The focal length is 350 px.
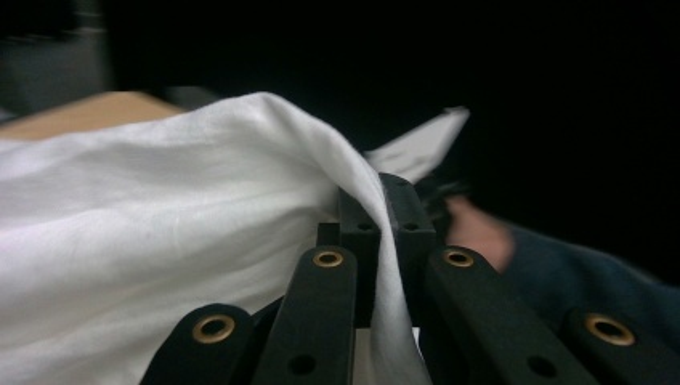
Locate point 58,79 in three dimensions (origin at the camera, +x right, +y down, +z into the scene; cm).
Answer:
(-134.7, -54.3, 165.1)

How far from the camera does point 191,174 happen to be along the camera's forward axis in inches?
4.90

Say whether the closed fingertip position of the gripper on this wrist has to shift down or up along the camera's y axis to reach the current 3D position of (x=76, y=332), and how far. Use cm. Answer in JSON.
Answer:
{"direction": "down", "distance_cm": 3.9}

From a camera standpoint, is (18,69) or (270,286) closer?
(270,286)

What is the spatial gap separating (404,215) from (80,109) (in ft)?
1.783

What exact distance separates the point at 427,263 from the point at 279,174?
0.229 feet

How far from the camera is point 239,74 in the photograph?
1.087 metres

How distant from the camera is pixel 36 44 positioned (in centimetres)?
180.0

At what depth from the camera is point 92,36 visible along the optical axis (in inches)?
78.60

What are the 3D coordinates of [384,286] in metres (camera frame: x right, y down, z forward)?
(0.010, 0.021, 0.080)

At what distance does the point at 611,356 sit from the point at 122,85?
1.638 m

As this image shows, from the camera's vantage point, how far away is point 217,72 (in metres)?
1.118

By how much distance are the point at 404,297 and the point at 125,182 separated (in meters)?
0.106

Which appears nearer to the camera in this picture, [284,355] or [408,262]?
[284,355]

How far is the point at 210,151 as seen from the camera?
0.122m

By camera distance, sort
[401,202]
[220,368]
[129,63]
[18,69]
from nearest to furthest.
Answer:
[220,368], [401,202], [129,63], [18,69]

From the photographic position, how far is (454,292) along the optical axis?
0.206ft

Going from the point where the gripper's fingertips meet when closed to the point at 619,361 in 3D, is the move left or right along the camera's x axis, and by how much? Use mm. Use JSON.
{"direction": "right", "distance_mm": 31}

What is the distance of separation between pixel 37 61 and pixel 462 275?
2365mm

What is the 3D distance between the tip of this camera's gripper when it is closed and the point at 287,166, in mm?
35

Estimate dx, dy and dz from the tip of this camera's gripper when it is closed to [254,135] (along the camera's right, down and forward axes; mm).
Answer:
(-39, -27, 6)

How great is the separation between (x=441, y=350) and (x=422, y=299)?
0.041 feet

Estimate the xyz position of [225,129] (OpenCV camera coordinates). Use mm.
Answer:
(-39, -22, 119)

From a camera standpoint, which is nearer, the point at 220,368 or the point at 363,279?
the point at 220,368

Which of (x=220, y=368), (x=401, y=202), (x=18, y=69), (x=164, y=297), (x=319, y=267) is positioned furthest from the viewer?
(x=18, y=69)

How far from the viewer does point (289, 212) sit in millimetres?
117

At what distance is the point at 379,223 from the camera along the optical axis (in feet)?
0.278
